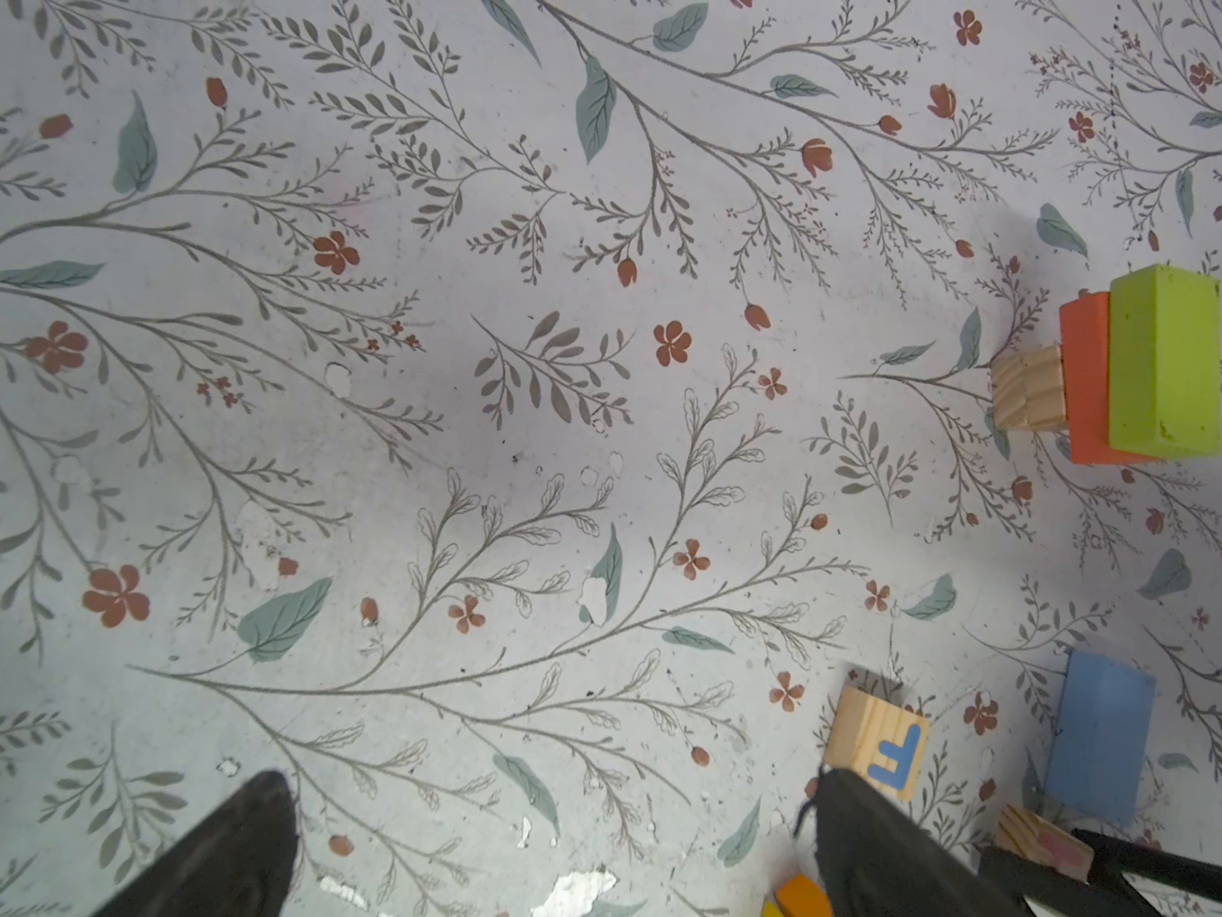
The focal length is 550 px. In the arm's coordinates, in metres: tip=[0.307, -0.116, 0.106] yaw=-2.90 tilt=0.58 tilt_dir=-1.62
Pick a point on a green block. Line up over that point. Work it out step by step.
Green block: at (1162, 299)
Spot straight below the gripper: (502, 668)
Gap right in the picture: about 0.223 m
Gap up in the picture: about 0.118 m
Picture right, in the arm's axes = (cos(yaw), sin(yaw)) = (cos(-2.90), sin(-2.90)) = (-0.971, -0.239)
Picture up, in the arm's axes = (-sin(yaw), cos(yaw)) = (0.239, -0.971)
Move = gap right * picture right + gap up * picture up = 0.223 * (-0.971, -0.239) + 0.118 * (0.239, -0.971) = (-0.188, -0.168) m
Target = tip + move = (0.307, -0.116) + (-0.188, -0.168) = (0.119, -0.284) m
Distance to move = sqrt((-0.188)^2 + (-0.168)^2) = 0.252 m
Already lined up (within 0.02 m)? 0.252 >= 0.02, so no
